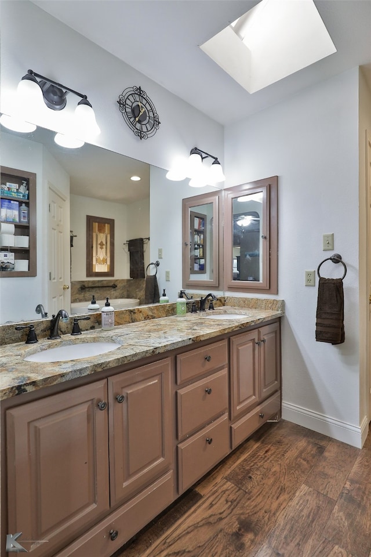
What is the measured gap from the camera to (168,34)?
5.04 feet

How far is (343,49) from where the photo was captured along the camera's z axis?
5.37 feet

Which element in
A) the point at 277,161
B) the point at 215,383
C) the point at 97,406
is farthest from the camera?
the point at 277,161

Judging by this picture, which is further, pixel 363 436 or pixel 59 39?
pixel 363 436

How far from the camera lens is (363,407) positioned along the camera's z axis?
189cm

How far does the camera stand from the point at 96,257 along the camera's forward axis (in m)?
1.64

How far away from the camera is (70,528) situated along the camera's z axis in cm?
95

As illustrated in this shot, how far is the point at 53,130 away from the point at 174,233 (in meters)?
1.03

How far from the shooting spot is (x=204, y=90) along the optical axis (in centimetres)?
202

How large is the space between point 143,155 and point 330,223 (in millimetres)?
1362

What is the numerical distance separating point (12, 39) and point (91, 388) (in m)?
1.57

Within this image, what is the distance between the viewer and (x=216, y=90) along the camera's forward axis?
202cm

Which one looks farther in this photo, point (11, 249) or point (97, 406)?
point (11, 249)

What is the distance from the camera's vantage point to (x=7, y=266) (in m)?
1.24

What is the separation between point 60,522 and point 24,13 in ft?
6.98

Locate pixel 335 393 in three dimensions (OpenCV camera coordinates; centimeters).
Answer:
(104, 80, 192)

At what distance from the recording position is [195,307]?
2.18 m

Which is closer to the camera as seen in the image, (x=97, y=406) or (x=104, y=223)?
(x=97, y=406)

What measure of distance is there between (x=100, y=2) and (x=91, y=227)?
3.61ft

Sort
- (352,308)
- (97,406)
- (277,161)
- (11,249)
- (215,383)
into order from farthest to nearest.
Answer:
(277,161), (352,308), (215,383), (11,249), (97,406)

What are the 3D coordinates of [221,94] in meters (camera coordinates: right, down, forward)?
(0.27, -1.37, 2.06)

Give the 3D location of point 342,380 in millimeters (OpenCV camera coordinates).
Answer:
(1074, 698, 1884)

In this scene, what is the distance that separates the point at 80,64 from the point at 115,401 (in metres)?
1.73
